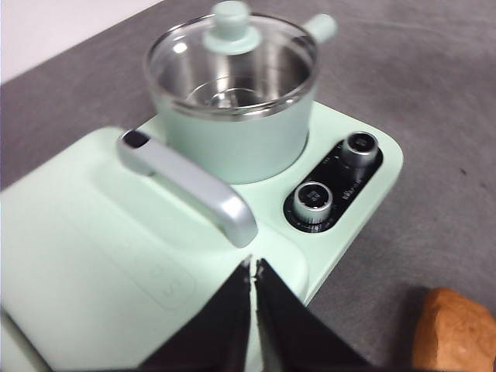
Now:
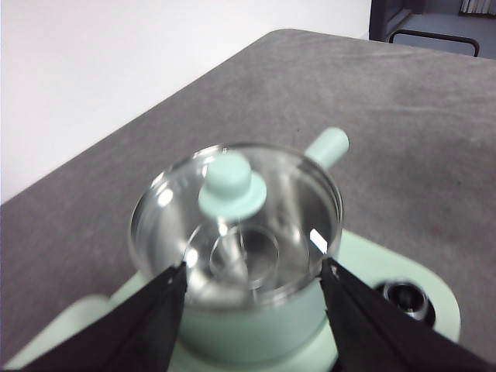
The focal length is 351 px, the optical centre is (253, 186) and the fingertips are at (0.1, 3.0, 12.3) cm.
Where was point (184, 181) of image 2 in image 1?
[195, 40]
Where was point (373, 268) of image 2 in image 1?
[338, 130]
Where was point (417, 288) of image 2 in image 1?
[371, 137]
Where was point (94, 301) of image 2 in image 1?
[110, 128]
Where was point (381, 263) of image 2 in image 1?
[346, 126]
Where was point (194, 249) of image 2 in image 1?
[197, 100]
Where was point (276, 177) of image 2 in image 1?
[268, 46]
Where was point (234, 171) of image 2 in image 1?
[234, 14]
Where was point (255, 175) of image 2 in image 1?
[250, 27]
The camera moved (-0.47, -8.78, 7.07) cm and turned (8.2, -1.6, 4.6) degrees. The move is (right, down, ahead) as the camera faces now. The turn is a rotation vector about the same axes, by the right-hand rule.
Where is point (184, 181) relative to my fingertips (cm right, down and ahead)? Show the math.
In image 1: (195, 40)
Lens distortion: small
Corrected for the turn = (195, 40) rotated by (-8.2, 1.6, -4.6) degrees = (198, 101)
Disparity in y = 101 − 181 = -80 px
Pixels from centre = 101 − 186 = -85 px
Depth = (focal length × move down − pixels from centre × move ahead) ÷ disparity = (351 × (-8.78) − (-85) × 7.07) ÷ (-80) = (-3081.78 − (-600.95)) ÷ (-80) = -2480.83 ÷ (-80) = 31.0 cm
Right of the camera = (x − centre x) × depth ÷ focal length = (184 − 253) × 31.0 ÷ 351 = -6.1 cm
Down from the camera = (y − centre y) × depth ÷ focal length = (181 − 186) × 31.0 ÷ 351 = -0.4 cm
From the fingertips = (right, down, depth) − fingertips = (-6.1, -0.4, 31.0) − (0.1, 3.0, 12.3) = (-6.2, -3.4, 18.7) cm
Would closing now pinch that exact spot? no
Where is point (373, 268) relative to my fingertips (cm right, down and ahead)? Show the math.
In image 1: (338, 130)
Lens distortion: small
Corrected for the turn = (338, 130) rotated by (-8.2, 1.6, -4.6) degrees = (344, 173)
Disparity in y = 173 − 268 = -95 px
Pixels from centre = 173 − 186 = -13 px
Depth = (focal length × move down − pixels from centre × move ahead) ÷ disparity = (351 × (-8.78) − (-13) × 7.07) ÷ (-95) = (-3081.78 − (-91.91)) ÷ (-95) = -2989.87 ÷ (-95) = 31.5 cm
Right of the camera ≈ 10.6 cm
Down from the camera ≈ 7.3 cm
From the fingertips = (right, down, depth) − fingertips = (10.6, 7.3, 31.5) − (0.1, 3.0, 12.3) = (10.5, 4.3, 19.2) cm
Would closing now pinch that exact spot? no
